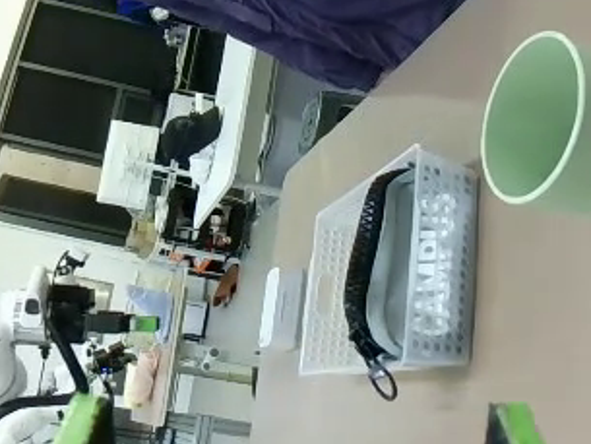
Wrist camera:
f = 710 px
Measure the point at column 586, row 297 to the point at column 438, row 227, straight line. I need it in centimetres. ~17.0 centimetres
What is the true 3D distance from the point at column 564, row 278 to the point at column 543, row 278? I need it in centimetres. ~3.4 centimetres
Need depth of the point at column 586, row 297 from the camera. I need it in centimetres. ~54.5 centimetres
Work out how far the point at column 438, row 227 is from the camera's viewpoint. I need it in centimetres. ~67.1 centimetres
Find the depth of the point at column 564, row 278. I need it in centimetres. ~58.2 centimetres
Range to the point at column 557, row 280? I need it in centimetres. ~59.3 centimetres
